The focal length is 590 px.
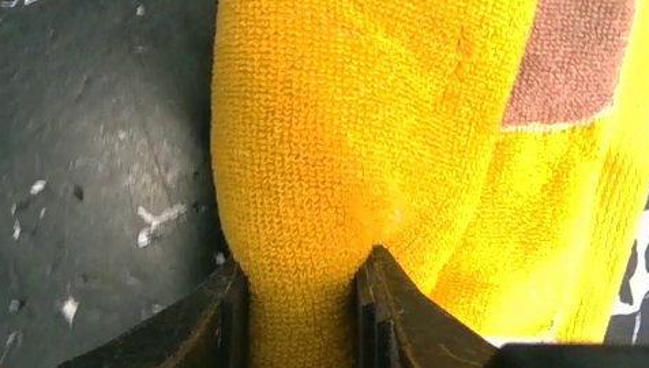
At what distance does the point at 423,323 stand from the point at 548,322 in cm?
8.3

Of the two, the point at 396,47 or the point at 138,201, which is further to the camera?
the point at 138,201

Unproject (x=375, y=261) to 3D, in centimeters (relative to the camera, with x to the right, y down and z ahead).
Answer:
(1.1, 1.6, 12.5)

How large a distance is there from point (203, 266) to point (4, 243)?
0.170ft

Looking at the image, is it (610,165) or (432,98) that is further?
(610,165)

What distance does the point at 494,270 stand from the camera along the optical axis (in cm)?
15.2

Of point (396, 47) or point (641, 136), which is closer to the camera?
point (396, 47)

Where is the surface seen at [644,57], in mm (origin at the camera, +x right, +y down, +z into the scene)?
(79, -31, 144)

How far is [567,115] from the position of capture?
0.14 meters

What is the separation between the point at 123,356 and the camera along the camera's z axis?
78mm

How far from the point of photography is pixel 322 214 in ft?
0.38

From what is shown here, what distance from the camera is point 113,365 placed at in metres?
0.07

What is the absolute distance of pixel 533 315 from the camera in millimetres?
157

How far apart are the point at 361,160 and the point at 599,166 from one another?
7.0cm

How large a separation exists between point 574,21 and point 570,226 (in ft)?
0.17

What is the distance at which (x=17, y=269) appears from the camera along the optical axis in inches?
6.24

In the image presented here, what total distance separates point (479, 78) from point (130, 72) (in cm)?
8.6

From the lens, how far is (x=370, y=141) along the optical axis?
0.12 m

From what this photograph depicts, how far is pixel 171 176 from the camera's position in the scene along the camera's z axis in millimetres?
158

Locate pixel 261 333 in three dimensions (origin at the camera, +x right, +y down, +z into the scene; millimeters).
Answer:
(-12, 30, 117)

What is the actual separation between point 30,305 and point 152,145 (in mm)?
56
